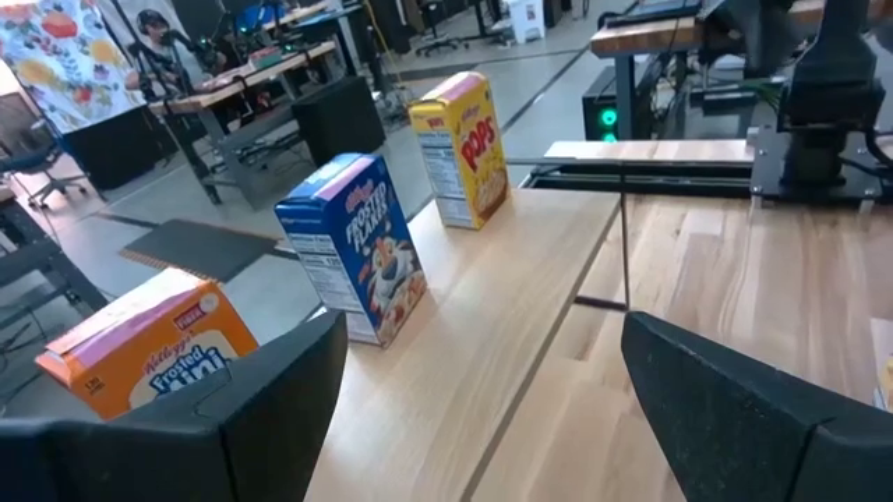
<question>Depth of the yellow box seen at (x=454, y=113) from the viewer? Reply in plain English.</question>
<answer>The depth is 37.4 centimeters.</answer>
<question>So how long's the blue cereal box seen at (x=339, y=214)? Reply in plain English.</question>
<answer>It's about 12.4 centimeters long.</answer>
<question>Edge to edge, how wide is the blue cereal box seen at (x=339, y=214)? Reply in plain English.</question>
<answer>Close to 7.8 centimeters.</answer>
